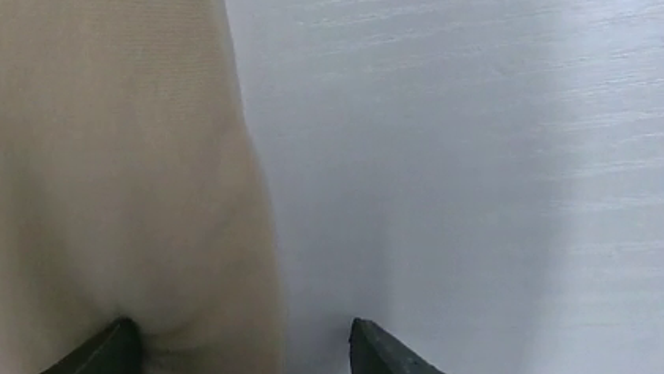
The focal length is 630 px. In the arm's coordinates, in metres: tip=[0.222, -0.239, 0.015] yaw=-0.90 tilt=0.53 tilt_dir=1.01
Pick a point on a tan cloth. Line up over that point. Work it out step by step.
Tan cloth: pixel (33, 30)
Spot straight below the gripper: (244, 341)
Gap right in the image ≈ -0.040 m
Gap up in the image ≈ 0.070 m
Image right, in the arm's axes = (cos(yaw), sin(yaw)) = (cos(-0.90), sin(-0.90)) = (0.622, -0.783)
Image up, in the arm's axes = (-sin(yaw), cos(yaw)) = (0.783, 0.622)
Move = gap right * image right + gap up * image up = -0.040 * (0.622, -0.783) + 0.070 * (0.783, 0.622) = (0.030, 0.075) m
New position = tip + move = (0.222, -0.239) + (0.030, 0.075) = (0.252, -0.164) m
Distance to move = sqrt(0.030^2 + 0.075^2) = 0.081 m
Already lined up (within 0.02 m)? 0.081 >= 0.02, so no
